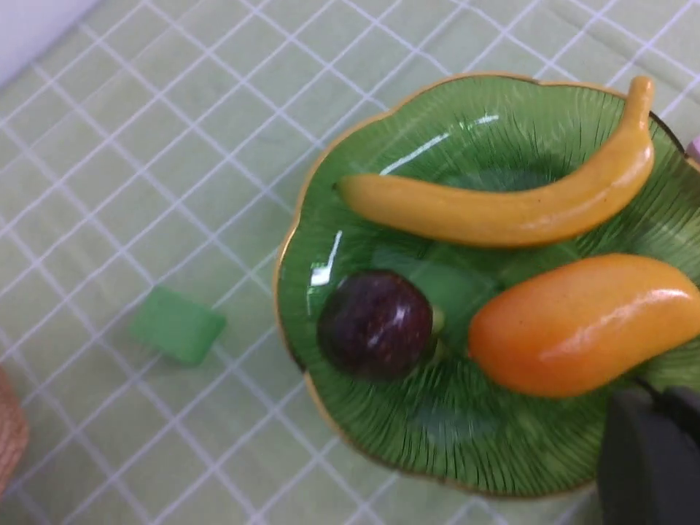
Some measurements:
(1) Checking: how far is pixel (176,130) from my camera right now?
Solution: 0.502 m
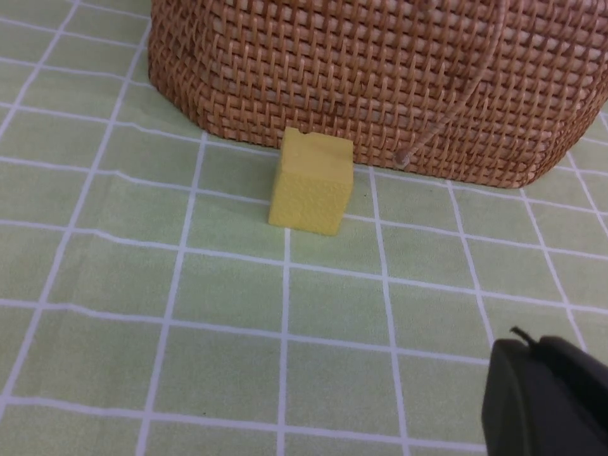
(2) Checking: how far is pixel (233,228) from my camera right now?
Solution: 0.272 m
